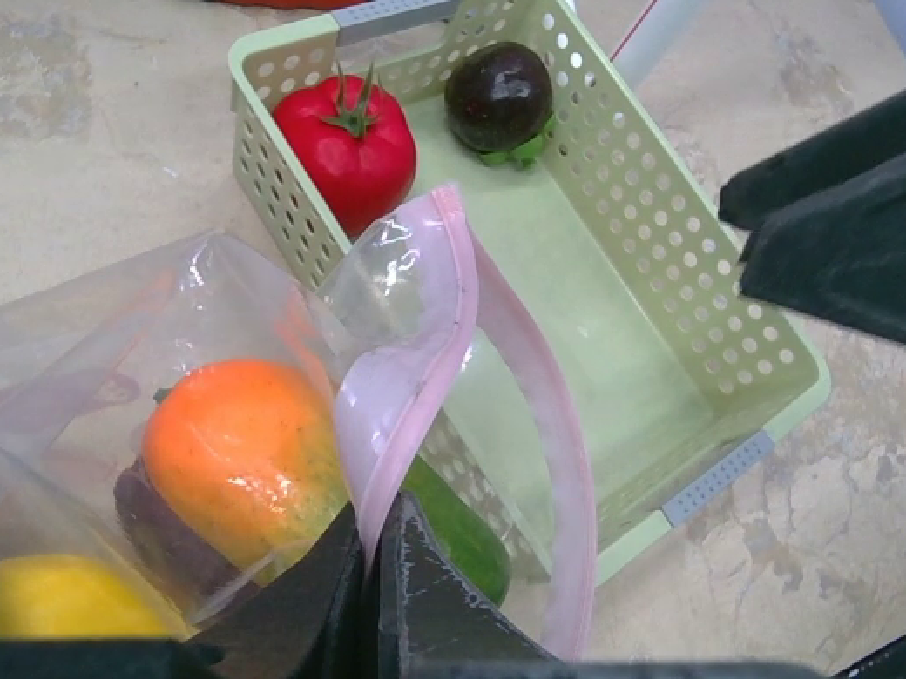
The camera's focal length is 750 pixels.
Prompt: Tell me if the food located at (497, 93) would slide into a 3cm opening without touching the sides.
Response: no

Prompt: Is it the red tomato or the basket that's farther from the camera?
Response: Between the red tomato and the basket, the object deeper in the scene is the basket.

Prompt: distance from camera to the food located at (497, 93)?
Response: The camera sees the food located at (497, 93) at a depth of 42.7cm.

